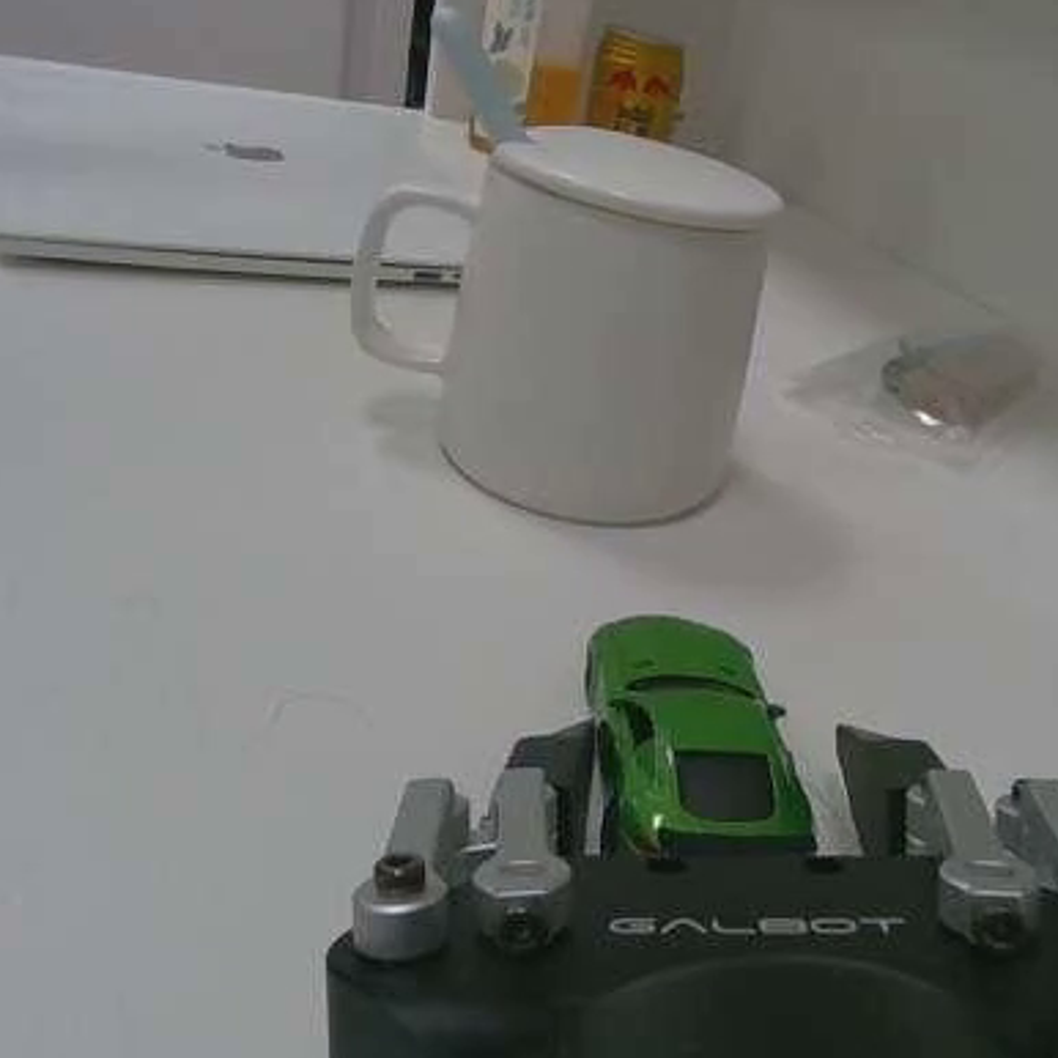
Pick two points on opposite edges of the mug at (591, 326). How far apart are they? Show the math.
Real size ≈ 11.8 cm
Endpoints: (355, 279), (750, 358)
Apparent size = √((750 - 355)² + (358 - 279)²) = 403 px
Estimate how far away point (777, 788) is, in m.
0.196
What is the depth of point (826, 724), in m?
0.254
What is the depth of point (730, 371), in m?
0.311
